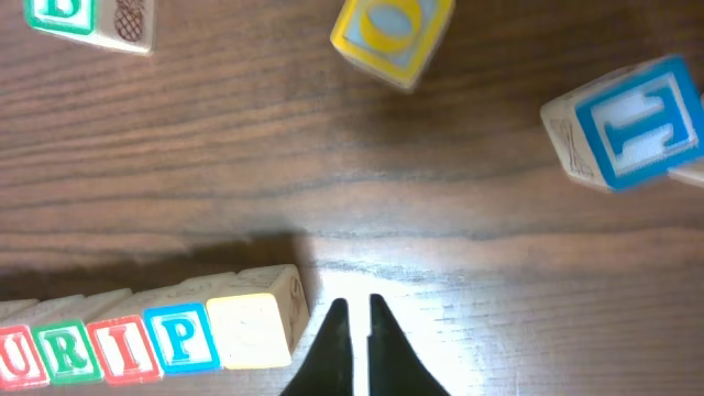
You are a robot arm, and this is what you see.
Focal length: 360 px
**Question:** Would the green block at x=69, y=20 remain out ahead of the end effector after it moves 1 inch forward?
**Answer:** yep

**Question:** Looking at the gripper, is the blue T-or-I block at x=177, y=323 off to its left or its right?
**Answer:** left

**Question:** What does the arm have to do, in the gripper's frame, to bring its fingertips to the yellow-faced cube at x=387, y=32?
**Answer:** right 0.5 inches; up 2.8 inches; forward 2.0 inches

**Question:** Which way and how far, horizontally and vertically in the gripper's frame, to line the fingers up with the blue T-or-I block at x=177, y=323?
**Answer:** left 2.8 inches; down 1.5 inches

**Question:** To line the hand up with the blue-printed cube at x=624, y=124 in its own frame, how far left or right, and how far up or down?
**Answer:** right 3.2 inches; up 1.8 inches

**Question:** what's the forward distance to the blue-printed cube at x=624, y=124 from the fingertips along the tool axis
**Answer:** 1.3 inches

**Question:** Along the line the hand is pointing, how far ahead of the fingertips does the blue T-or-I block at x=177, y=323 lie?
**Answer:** 1.5 inches

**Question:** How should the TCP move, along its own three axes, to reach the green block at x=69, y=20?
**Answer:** left 4.0 inches; up 3.0 inches; forward 2.8 inches

